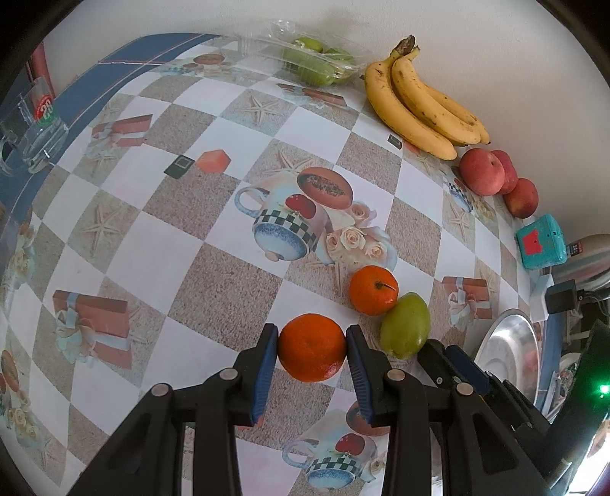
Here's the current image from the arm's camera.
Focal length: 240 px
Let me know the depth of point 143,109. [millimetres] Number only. 170
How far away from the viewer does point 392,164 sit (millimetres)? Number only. 231
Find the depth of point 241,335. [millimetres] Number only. 152
